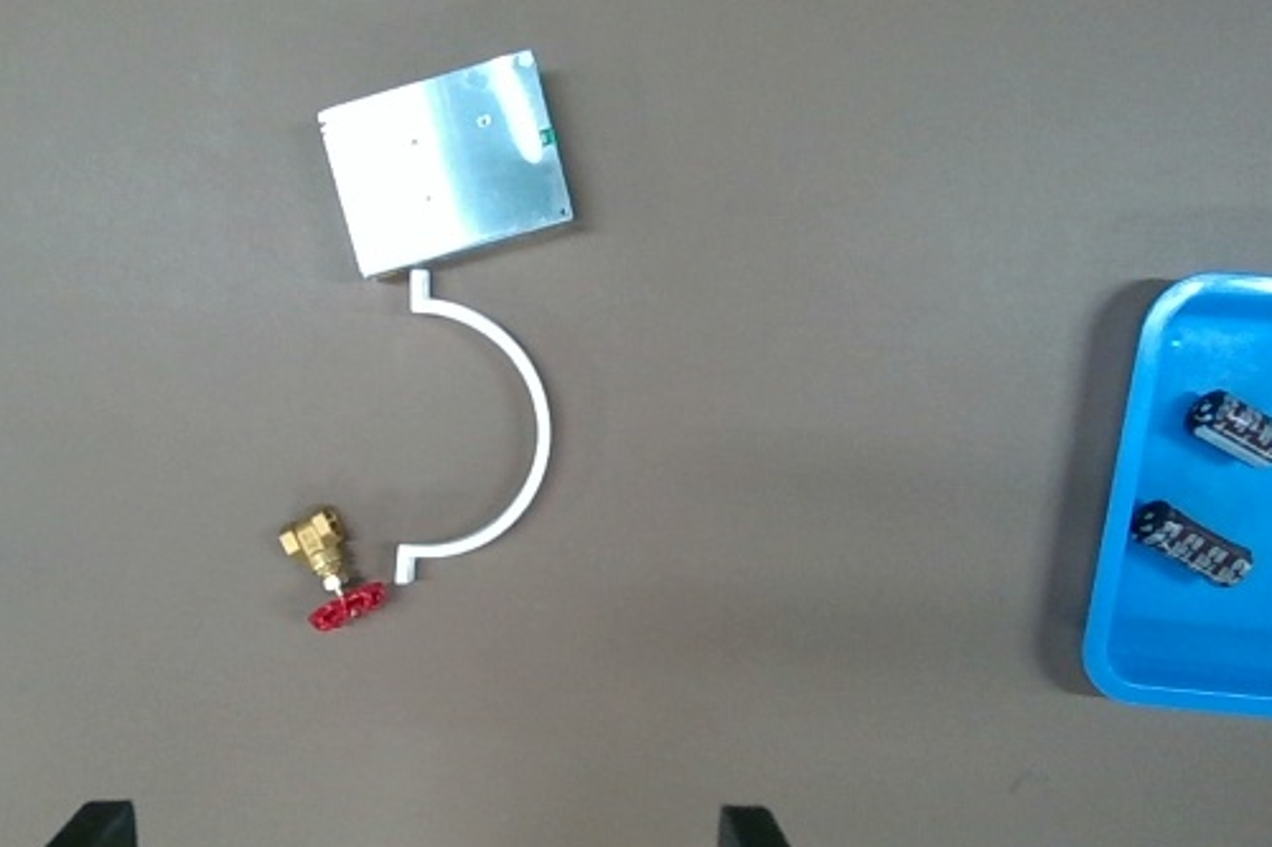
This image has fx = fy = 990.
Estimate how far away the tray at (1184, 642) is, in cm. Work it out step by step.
Actual size: about 26.3 cm
Edges: (1189, 278), (1189, 708)
Apparent size = 708 - 278 = 430 px
Depth = focal length * actual size / apparent size = 990 * 26.3 / 430 = 60.6 cm
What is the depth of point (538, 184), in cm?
57.3
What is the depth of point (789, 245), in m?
0.605
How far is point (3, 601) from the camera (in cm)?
67.6
